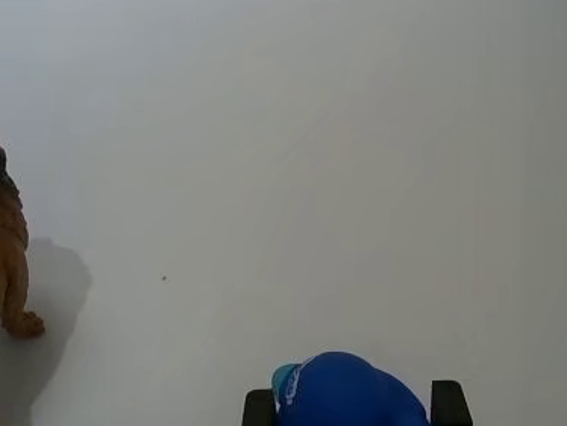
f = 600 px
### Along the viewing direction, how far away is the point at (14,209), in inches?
6.7

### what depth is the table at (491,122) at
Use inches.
10.8

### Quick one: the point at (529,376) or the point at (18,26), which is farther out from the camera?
point at (18,26)

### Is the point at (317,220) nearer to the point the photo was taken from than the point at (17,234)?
no

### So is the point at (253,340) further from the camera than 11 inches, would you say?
no

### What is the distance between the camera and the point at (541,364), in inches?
7.5

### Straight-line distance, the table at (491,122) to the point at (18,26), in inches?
9.1

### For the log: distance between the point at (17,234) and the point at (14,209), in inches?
0.3

